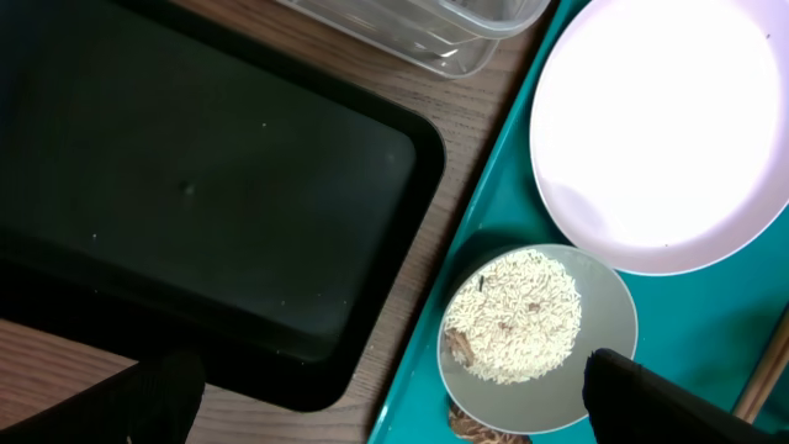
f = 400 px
[request] How would you describe where the bowl at pixel <530, 407> is, relative to the fingers, on all three gripper axes?
[reply] Move the gripper 3.5 in to the right, 5.8 in down and 4.2 in forward.
[request] Distance between end-effector fingertips and the black tray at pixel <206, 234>?
[reply] The fingertips are 7.7 in from the black tray.
